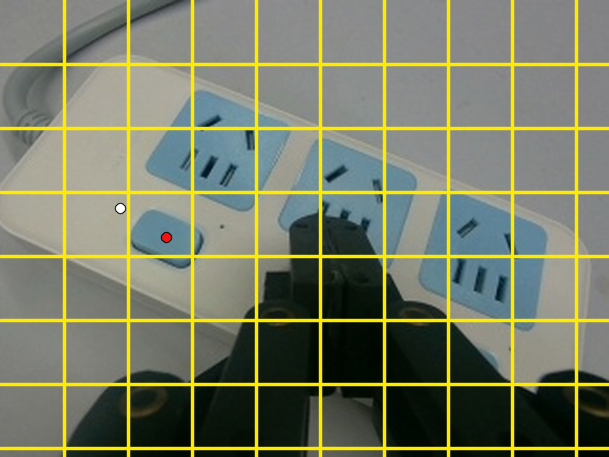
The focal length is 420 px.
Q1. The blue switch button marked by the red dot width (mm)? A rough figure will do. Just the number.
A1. 12

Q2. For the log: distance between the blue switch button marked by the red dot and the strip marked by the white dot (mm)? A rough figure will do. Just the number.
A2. 16

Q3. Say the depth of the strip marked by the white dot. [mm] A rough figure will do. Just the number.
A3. 114

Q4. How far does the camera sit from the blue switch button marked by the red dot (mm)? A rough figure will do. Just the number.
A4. 111

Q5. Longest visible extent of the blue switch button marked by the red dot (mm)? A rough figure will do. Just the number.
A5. 19

